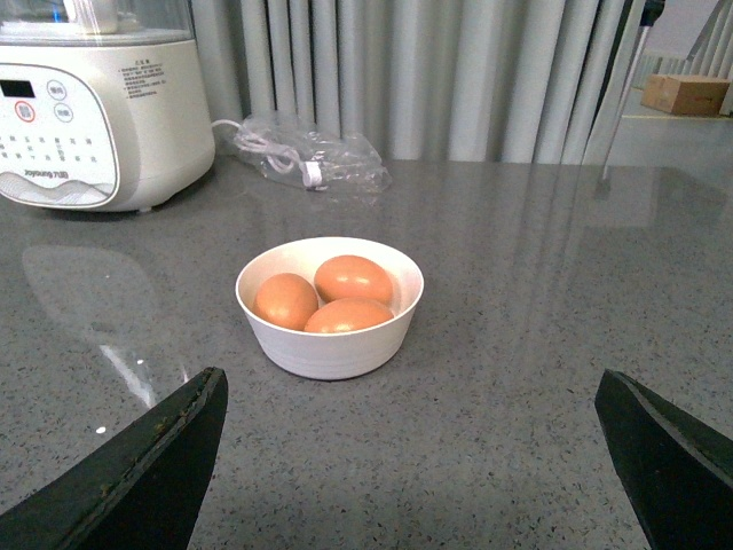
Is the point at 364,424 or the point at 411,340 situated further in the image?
the point at 411,340

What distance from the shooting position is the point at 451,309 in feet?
1.145

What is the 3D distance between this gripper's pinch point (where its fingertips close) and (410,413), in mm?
167

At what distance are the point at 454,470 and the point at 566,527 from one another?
54 millimetres

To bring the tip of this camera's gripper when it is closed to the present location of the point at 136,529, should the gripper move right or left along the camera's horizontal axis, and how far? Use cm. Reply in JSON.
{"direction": "left", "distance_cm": 4.3}

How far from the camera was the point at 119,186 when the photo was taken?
1.470ft

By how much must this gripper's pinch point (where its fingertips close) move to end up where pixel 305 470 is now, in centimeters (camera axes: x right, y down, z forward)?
(-3.9, 7.1, 12.5)

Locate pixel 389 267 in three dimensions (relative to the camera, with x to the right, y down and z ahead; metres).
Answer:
(0.016, -0.010, 0.328)

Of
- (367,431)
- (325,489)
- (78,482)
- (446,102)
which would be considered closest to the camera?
(78,482)

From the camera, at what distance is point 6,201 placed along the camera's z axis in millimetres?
543

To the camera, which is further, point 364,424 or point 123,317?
point 123,317

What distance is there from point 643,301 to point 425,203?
26.6cm

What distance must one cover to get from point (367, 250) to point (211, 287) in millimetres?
138

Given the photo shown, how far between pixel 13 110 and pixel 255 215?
0.780ft

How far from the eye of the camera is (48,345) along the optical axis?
31.0cm

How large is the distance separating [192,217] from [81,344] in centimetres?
22.7

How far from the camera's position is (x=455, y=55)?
647 millimetres

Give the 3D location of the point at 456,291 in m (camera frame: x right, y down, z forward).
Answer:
(0.073, 0.009, 0.373)

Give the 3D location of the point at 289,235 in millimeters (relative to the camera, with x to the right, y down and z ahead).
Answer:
(-80, -46, 468)

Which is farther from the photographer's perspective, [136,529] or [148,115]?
[148,115]

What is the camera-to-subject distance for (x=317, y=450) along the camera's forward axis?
23.5 cm

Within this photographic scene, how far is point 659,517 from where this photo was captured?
8.2 cm

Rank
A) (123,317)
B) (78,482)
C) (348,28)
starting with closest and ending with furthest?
1. (78,482)
2. (123,317)
3. (348,28)

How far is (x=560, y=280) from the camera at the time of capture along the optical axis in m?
0.391

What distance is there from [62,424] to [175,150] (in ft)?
1.063

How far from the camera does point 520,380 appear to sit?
0.281 metres

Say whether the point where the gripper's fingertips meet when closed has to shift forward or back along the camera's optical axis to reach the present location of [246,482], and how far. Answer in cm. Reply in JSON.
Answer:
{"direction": "forward", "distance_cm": 11.9}
